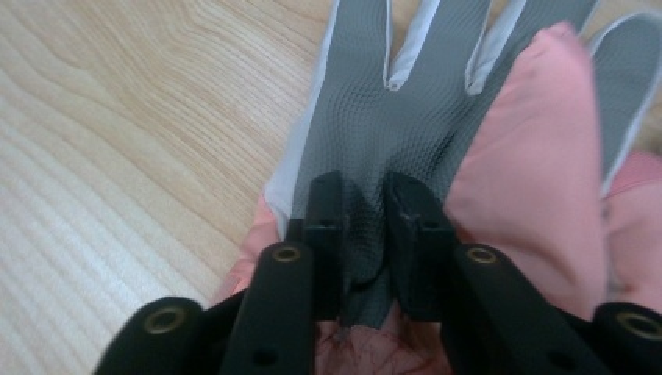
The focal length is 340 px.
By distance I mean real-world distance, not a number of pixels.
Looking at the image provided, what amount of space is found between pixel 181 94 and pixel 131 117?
0.02 metres

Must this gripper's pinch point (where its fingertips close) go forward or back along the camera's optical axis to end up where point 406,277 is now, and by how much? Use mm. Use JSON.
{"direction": "back", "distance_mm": 34}

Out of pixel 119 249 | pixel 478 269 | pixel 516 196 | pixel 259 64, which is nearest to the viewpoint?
pixel 478 269

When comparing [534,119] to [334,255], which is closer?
[334,255]

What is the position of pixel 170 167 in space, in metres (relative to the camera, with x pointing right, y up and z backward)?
(-0.061, 0.007, -0.130)

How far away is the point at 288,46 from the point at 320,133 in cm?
7.0

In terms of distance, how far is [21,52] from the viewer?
0.472 feet

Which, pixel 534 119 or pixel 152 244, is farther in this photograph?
pixel 152 244

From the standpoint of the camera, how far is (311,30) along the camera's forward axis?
0.496ft

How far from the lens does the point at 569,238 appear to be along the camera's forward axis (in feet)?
0.30

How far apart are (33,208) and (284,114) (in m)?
0.10

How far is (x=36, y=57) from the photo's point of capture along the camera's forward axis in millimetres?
144

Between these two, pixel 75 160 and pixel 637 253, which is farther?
pixel 75 160

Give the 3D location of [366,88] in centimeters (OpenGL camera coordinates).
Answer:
(1.1, 3.0, -10.5)

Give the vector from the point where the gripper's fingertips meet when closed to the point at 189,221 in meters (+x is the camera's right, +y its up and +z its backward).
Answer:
(-0.060, -0.006, -0.012)

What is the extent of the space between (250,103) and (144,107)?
43 millimetres

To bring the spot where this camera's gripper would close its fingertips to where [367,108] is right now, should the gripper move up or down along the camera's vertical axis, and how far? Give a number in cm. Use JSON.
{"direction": "up", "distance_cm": 3.0}

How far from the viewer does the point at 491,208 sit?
0.10m

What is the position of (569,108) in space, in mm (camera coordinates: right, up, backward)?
(70, 23, -99)

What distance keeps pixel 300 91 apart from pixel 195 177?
5.5 centimetres

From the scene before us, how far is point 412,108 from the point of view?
0.348ft

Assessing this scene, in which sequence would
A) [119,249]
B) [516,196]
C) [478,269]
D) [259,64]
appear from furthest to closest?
[259,64], [119,249], [516,196], [478,269]

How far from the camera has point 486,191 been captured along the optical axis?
100mm

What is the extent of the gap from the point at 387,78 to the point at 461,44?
2.9cm

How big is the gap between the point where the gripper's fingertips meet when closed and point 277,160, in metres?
0.04

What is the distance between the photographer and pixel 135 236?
0.12 m

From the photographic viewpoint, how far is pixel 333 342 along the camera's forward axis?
93 millimetres
